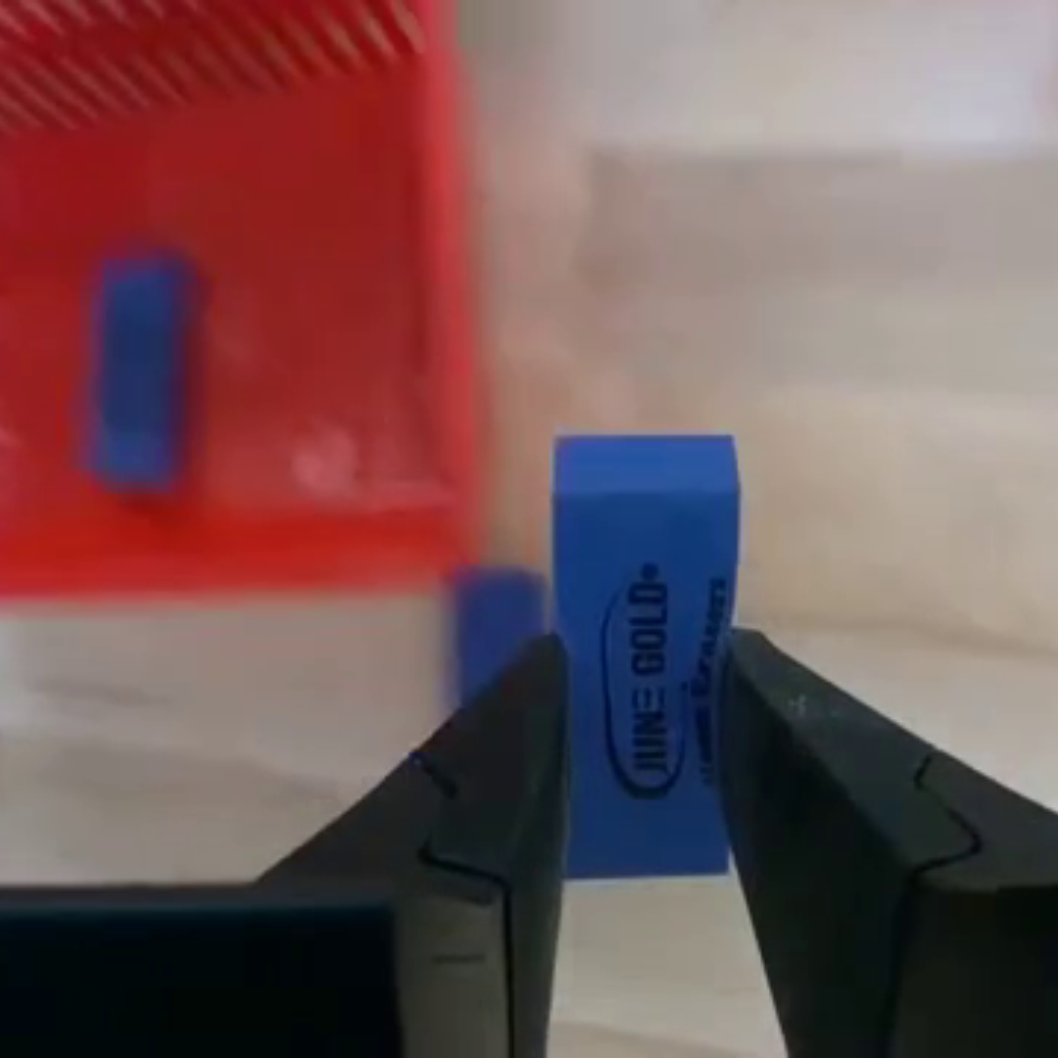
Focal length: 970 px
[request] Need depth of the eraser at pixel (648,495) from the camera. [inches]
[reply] Approximately 4.0 inches.
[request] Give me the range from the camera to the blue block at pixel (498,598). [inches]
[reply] Approximately 7.7 inches.
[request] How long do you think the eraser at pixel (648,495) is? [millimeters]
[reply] Approximately 49 millimeters.
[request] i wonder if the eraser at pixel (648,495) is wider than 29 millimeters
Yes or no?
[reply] No.
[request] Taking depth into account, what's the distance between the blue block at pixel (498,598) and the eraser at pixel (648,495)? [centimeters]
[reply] Approximately 9.7 centimeters.
